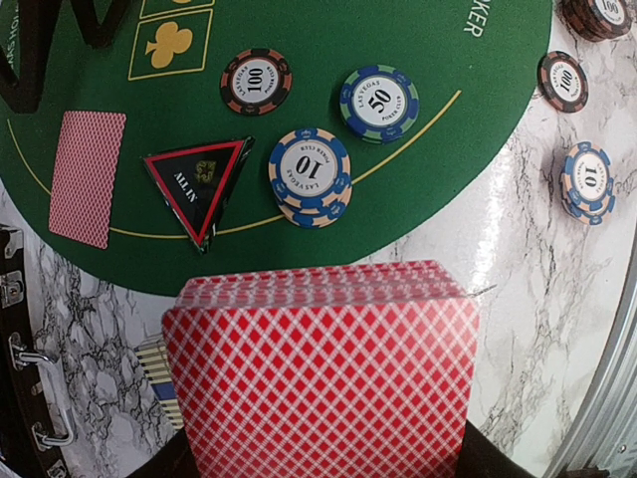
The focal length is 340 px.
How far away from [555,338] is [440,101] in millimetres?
165

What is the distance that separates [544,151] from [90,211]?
28.7 cm

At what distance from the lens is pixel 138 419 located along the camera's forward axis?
0.212m

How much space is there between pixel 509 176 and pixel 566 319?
10.2 centimetres

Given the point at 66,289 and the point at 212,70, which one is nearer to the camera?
the point at 212,70

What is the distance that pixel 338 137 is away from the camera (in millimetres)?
168

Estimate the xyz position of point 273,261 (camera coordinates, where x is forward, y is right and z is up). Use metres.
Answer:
(0.181, -0.028, -0.008)

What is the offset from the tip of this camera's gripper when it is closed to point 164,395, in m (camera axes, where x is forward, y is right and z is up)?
(0.089, -0.102, -0.042)

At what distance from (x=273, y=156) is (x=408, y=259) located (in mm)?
89

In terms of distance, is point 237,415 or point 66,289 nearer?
point 237,415

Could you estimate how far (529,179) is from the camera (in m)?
0.165

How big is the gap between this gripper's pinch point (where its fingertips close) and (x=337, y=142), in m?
0.121

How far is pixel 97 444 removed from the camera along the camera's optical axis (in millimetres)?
223

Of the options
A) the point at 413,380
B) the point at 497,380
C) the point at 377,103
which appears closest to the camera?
the point at 413,380

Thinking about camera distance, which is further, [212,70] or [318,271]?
[212,70]

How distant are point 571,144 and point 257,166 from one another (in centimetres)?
18.7

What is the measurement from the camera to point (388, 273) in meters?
0.072

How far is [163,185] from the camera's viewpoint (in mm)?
169

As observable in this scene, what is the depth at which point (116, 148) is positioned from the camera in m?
0.178

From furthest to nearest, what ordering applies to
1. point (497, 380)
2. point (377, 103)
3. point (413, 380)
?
point (497, 380) → point (377, 103) → point (413, 380)

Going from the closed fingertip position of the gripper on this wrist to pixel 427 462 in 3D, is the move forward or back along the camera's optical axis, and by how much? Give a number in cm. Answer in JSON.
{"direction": "back", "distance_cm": 2.9}

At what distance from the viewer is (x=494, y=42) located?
0.153m

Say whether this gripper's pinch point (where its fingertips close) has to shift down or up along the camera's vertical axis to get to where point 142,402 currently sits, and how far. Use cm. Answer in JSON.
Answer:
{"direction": "down", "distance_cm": 6.4}

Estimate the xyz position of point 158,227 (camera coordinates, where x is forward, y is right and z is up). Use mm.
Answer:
(184, -99, 11)

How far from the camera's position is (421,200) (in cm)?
17.0

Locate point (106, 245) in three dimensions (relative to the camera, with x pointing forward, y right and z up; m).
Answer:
(0.188, -0.143, 0.000)

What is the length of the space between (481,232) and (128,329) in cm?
23.1
